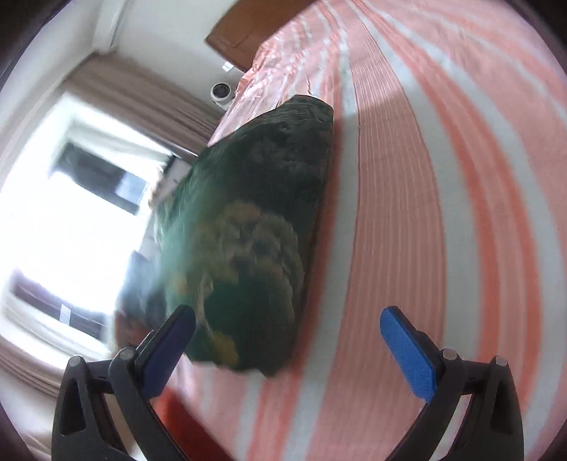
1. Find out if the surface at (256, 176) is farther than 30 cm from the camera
Nope.
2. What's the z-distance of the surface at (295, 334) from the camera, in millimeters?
187 mm.
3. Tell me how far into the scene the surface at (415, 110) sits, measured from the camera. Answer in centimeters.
17.6 cm.
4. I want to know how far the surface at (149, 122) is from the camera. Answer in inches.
62.7 in.
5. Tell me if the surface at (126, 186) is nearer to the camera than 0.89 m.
Nope.
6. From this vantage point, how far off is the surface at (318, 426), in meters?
0.130 m.
